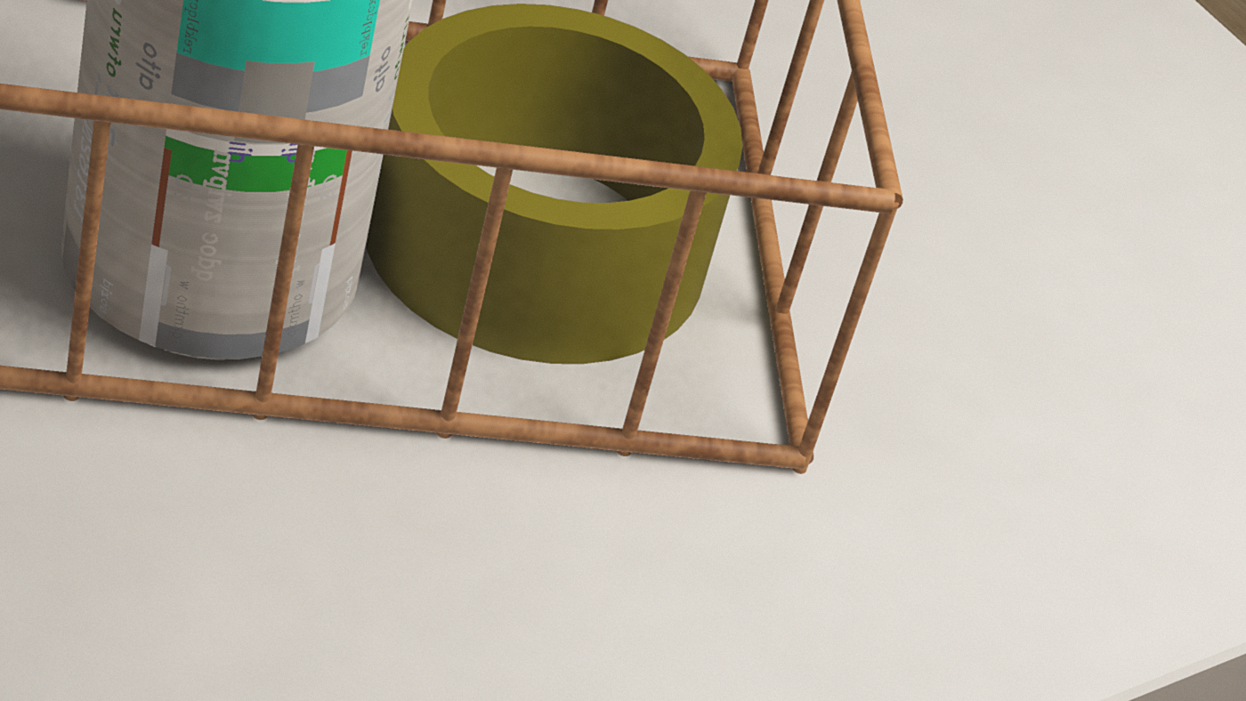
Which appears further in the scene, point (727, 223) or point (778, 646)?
point (727, 223)

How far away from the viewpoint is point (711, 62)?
35.33 inches

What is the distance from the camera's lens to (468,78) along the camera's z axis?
82.2cm

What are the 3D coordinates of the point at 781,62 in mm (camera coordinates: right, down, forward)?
(49, -90, 917)

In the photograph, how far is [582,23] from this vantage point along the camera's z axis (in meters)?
0.827

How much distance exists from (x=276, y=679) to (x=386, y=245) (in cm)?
15.0

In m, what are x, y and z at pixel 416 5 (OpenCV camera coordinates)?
(-0.063, -0.105, 0.900)

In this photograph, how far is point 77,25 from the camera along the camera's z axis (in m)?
0.858

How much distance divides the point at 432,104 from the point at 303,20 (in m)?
0.125

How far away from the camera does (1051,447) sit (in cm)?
80.8

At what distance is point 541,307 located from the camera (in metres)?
0.778

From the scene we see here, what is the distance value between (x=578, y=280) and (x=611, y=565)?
0.080m

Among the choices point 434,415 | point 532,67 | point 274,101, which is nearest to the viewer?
point 274,101

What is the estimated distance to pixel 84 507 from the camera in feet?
2.355

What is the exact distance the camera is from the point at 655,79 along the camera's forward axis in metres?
0.823

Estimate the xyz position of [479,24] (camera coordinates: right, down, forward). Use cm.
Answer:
(-4.0, -9.0, 81.7)

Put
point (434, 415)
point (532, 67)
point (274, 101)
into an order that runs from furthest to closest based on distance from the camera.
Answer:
1. point (532, 67)
2. point (434, 415)
3. point (274, 101)

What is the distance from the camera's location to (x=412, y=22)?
0.881 m

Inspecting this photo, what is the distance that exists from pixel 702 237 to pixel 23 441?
0.187 metres

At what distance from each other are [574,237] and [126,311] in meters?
0.116

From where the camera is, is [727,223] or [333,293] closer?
[333,293]

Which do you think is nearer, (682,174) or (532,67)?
(682,174)
